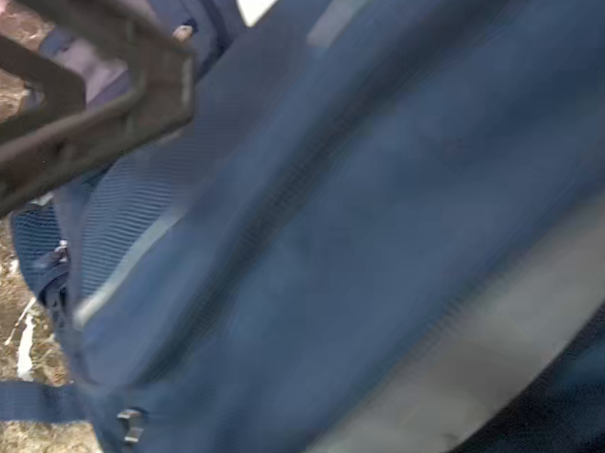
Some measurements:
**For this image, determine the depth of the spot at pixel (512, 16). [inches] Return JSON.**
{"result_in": 5.4}

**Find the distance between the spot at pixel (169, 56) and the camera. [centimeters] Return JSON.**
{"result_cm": 9.6}

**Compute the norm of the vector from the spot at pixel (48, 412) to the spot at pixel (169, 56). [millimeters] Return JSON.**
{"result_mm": 268}

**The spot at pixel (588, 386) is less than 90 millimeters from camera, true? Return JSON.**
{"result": false}

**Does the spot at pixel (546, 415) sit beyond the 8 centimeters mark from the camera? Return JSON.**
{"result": true}

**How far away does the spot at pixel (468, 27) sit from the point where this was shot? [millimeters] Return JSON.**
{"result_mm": 136}

